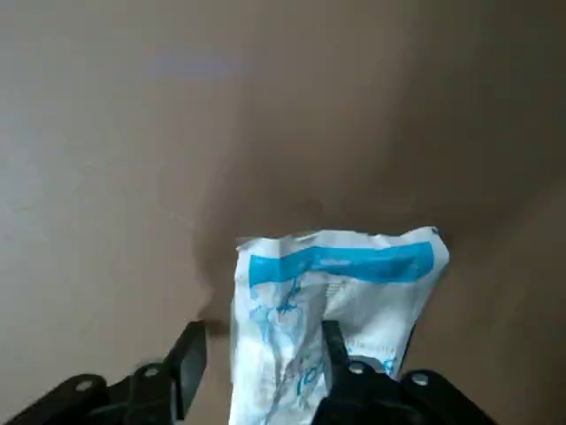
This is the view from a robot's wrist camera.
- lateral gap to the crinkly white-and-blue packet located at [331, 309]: right 2.8 cm
